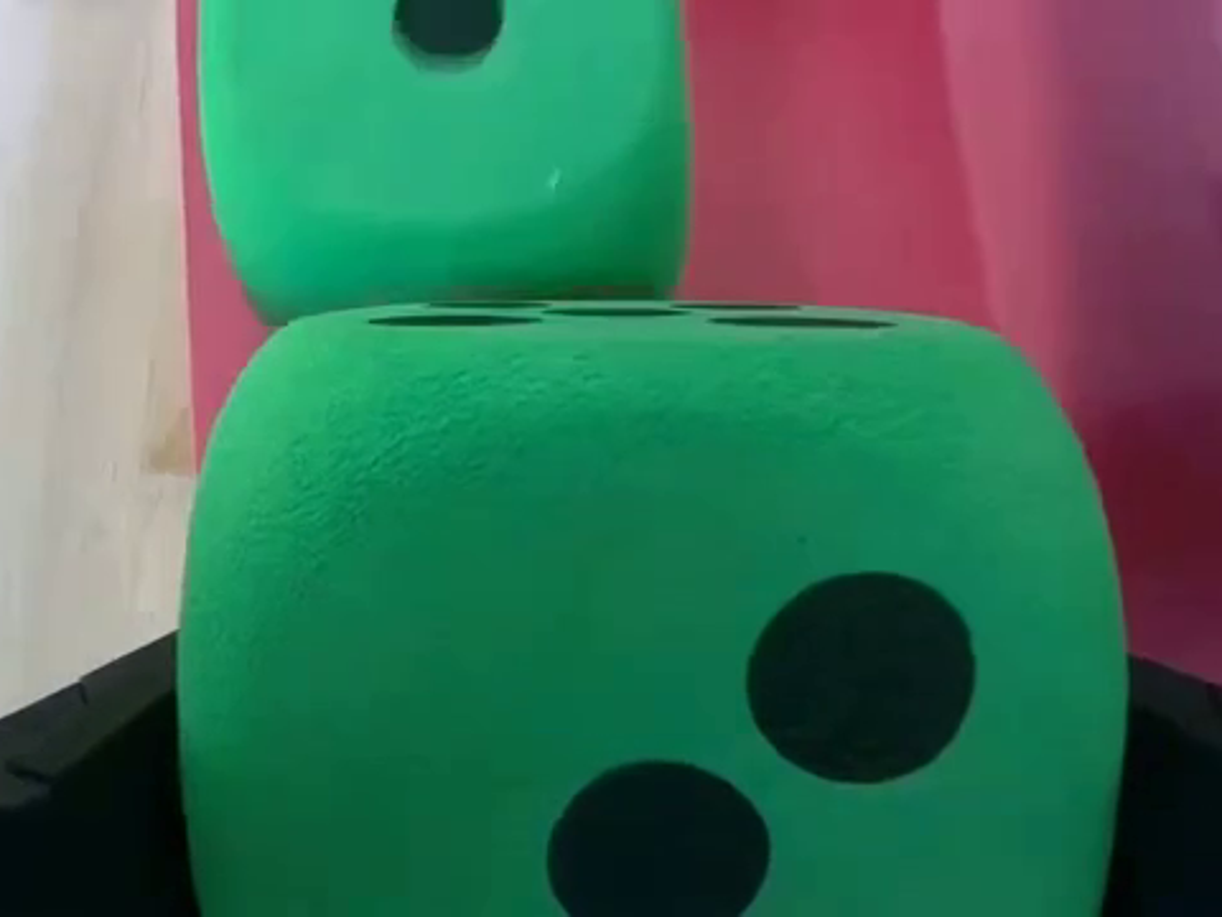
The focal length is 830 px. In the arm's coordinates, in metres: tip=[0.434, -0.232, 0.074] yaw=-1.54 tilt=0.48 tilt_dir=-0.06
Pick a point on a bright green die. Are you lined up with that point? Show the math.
Bright green die: at (647, 612)
Spot straight below the gripper: (615, 610)
Gap right in the picture ~ -0.004 m
Gap up in the picture ~ 0.002 m
Picture right, in the arm's axes = (cos(yaw), sin(yaw)) = (cos(-1.54), sin(-1.54)) = (0.031, -1.000)
Picture up, in the arm's axes = (-sin(yaw), cos(yaw)) = (1.000, 0.031)
Move = gap right * picture right + gap up * picture up = -0.004 * (0.031, -1.000) + 0.002 * (1.000, 0.031) = (0.002, 0.004) m
Goal = tip + move = (0.434, -0.232) + (0.002, 0.004) = (0.436, -0.228) m
Distance to move = sqrt(0.002**2 + 0.004**2) = 0.004 m
Lined up (within 0.02 m)? 0.004 < 0.02, so yes
